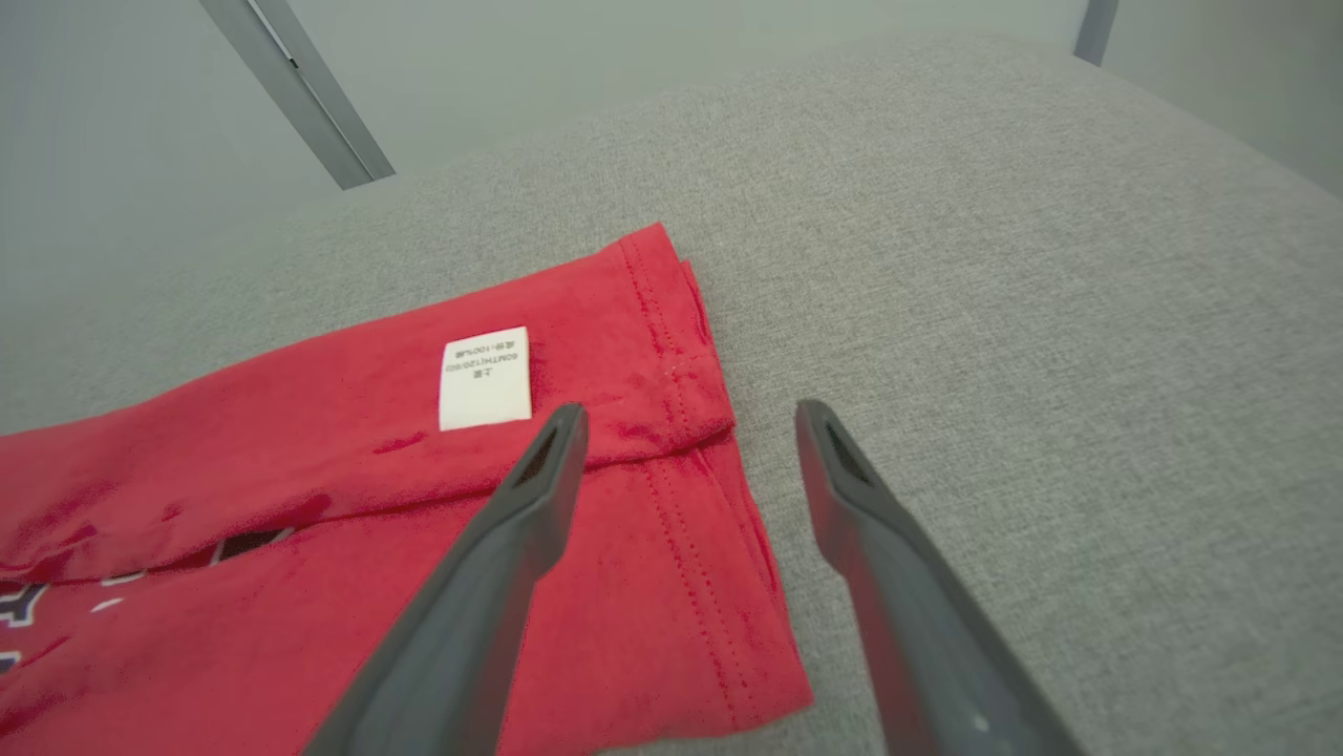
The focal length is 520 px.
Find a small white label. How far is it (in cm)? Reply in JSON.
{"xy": [484, 378], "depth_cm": 15.5}
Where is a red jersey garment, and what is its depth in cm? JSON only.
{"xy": [210, 474], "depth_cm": 16.0}
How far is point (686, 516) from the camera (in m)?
0.131
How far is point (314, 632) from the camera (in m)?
0.133
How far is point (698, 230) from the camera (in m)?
0.220
